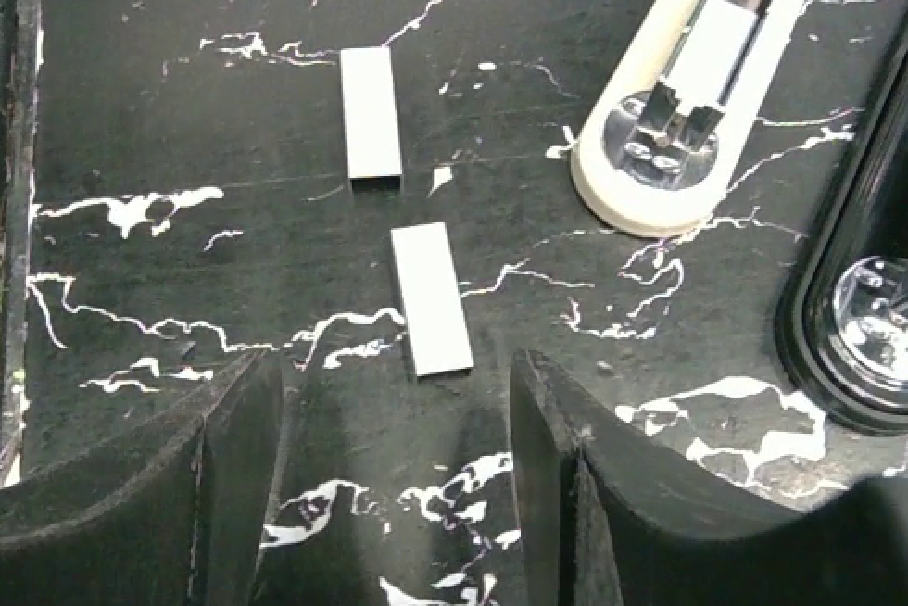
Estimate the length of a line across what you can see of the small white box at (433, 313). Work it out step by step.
True size ≈ 3.4 cm
Edge pixels: (416, 227), (445, 372)
Size in the image = √((445 − 416)² + (372 − 227)²) = 148 px
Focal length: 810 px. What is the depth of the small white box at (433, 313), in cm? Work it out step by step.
Distance from the camera = focal length × true size ÷ size in the image = 810 × 3.4 ÷ 148 = 18.6 cm
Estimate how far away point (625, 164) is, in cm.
18.7
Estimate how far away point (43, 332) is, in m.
0.176
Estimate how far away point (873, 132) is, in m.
0.197
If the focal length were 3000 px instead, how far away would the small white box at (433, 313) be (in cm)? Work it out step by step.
Distance from the camera = focal length × true size ÷ size in the image = 3000 × 3.4 ÷ 148 = 68.9 cm
